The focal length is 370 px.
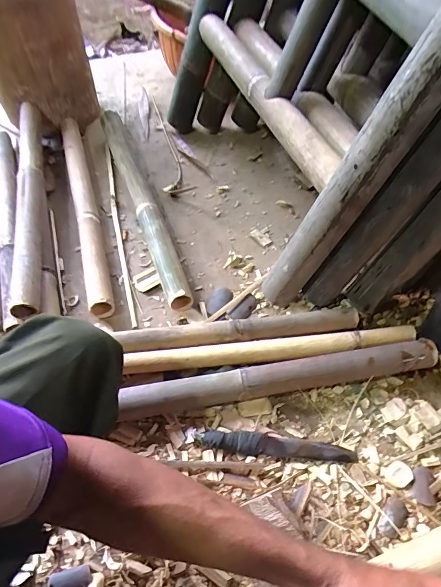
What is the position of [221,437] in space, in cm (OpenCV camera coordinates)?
(0.3, 24.6, 59.1)

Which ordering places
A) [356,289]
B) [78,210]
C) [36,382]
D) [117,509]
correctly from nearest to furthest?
[117,509], [36,382], [356,289], [78,210]

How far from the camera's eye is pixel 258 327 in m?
0.704

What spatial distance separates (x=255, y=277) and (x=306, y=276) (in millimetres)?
133

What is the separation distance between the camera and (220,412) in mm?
636

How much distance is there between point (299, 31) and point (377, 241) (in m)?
0.364

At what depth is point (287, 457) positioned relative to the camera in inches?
23.03

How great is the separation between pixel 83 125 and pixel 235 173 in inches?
18.93

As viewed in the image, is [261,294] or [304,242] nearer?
[304,242]

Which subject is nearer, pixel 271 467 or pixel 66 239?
pixel 271 467

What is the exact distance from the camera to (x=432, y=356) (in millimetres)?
656

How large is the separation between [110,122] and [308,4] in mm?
552

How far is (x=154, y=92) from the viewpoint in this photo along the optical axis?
4.105 feet

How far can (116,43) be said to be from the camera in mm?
1837

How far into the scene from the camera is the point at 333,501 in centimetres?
54.2

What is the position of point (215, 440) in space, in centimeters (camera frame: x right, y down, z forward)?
(-0.7, 25.0, 58.8)

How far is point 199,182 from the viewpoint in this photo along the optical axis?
997 millimetres

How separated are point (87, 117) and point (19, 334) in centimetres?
89.0

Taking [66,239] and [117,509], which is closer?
[117,509]

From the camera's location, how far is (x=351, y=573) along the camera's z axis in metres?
0.264

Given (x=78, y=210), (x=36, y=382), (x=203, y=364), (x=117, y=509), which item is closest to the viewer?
(x=117, y=509)

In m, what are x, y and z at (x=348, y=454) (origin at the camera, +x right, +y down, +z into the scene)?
(0.219, 0.275, 0.588)

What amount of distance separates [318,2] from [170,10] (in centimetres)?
69.7
